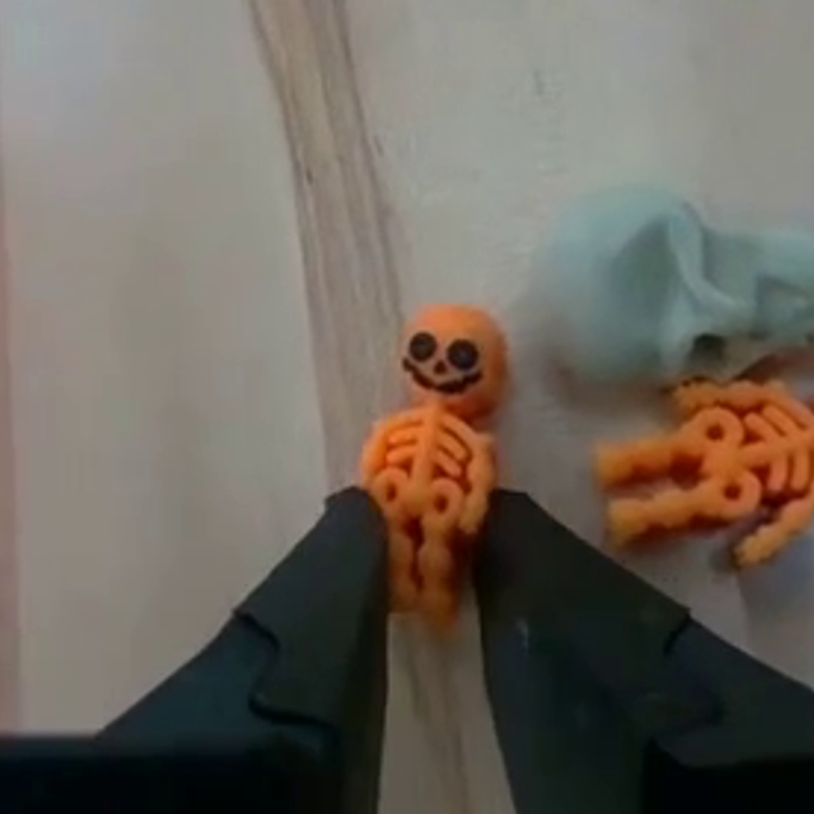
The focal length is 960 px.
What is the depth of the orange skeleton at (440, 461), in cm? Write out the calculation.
True span ≈ 1.5 cm
Endpoints: (370, 440), (494, 478)
Span in the image = sqrt((494 - 370)^2 + (478 - 440)^2) = 130 px
Depth = focal length * true span / span in the image = 960 * 1.5 / 130 = 11.1 cm
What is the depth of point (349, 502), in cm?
10.3
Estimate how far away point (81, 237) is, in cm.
13.3
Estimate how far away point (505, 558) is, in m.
0.090
